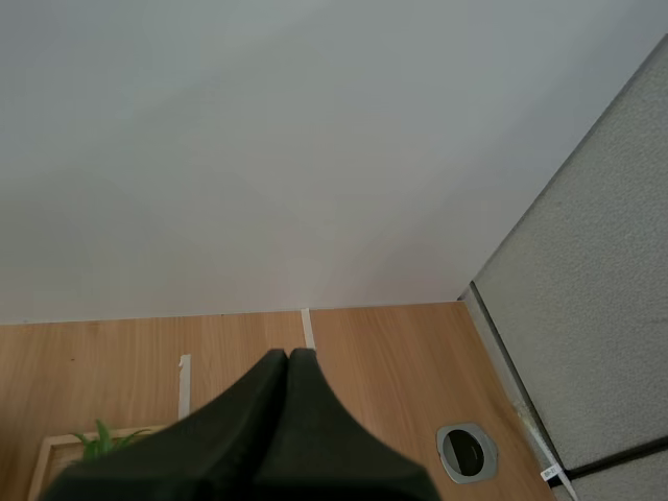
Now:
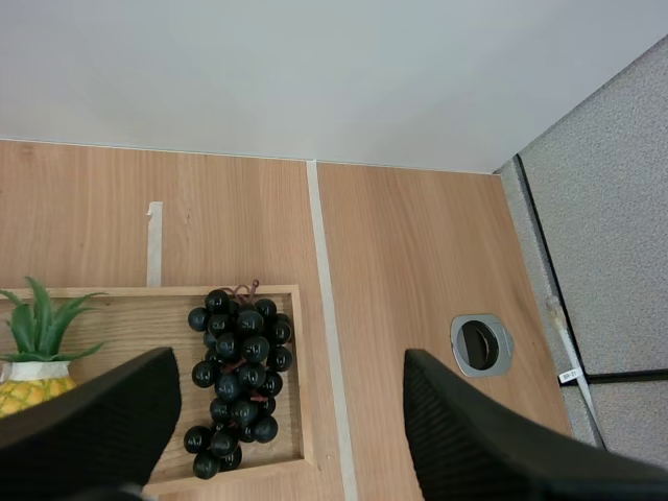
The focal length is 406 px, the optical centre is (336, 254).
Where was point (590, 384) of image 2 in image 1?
[571, 480]
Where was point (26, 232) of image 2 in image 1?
[90, 388]
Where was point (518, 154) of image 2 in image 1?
[472, 281]
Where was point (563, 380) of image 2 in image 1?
[545, 478]
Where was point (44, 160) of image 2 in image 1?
[105, 332]
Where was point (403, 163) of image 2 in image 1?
[379, 301]
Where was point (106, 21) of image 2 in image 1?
[158, 241]
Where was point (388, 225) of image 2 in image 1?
[372, 354]
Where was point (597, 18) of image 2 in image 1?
[481, 194]
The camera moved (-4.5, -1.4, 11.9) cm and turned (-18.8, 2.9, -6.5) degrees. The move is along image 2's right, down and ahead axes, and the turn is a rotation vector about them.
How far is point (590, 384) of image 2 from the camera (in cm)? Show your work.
In image 1: (571, 480)
Lens distortion: small
Corrected for the turn = (571, 480) rotated by (18.8, -2.9, 6.5) degrees = (503, 344)
Disparity in x = 503 - 590 = -87 px
Pixels from centre = 503 - 336 = 167 px
Depth = (focal length * move right - pixels from centre * move ahead) / disparity = (406 * (-4.5) - 167 * 11.9) / (-87) = (-1827 - 1987.3) / (-87) = -3814.3 / (-87) = 43.8 cm
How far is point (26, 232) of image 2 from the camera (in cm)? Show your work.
In image 1: (90, 388)
Lens distortion: small
Corrected for the turn = (90, 388) rotated by (18.8, -2.9, 6.5) degrees = (66, 223)
Disparity in x = 66 - 26 = 40 px
Pixels from centre = 66 - 336 = -270 px
Depth = (focal length * move right - pixels from centre * move ahead) / disparity = (406 * (-4.5) - (-270) * 11.9) / 40 = (-1827 - (-3213)) / 40 = 1386 / 40 = 34.6 cm
